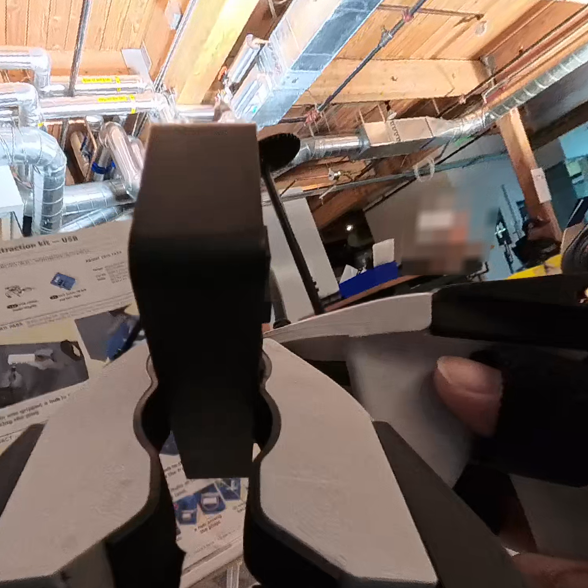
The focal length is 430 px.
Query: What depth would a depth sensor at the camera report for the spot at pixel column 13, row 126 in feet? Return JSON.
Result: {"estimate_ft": 8.7}
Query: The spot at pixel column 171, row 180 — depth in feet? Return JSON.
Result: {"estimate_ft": 0.3}
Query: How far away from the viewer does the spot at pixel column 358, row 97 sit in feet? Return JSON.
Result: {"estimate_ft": 16.3}
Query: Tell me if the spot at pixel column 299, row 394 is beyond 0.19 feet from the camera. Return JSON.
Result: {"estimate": true}
